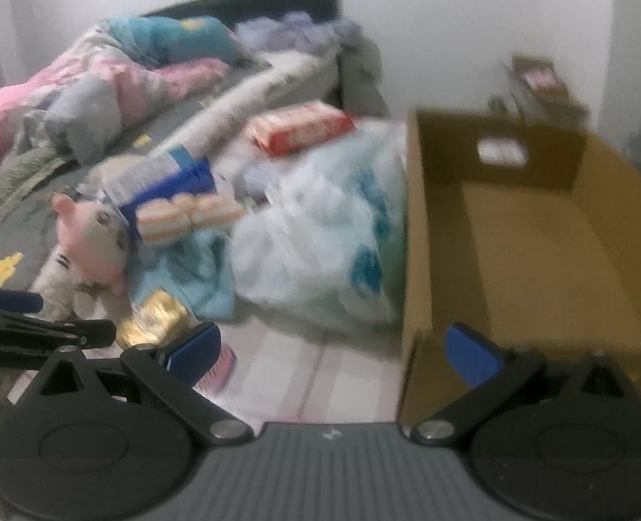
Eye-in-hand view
which farther the surface at (x=287, y=37) or the surface at (x=532, y=320) ... the surface at (x=287, y=37)
the empty cardboard box near (x=561, y=248) camera range ... 37.1cm
depth to the surface at (x=303, y=381) ... 28.6cm
camera distance the surface at (x=172, y=12) minus the surface at (x=87, y=203) ... 138.6cm
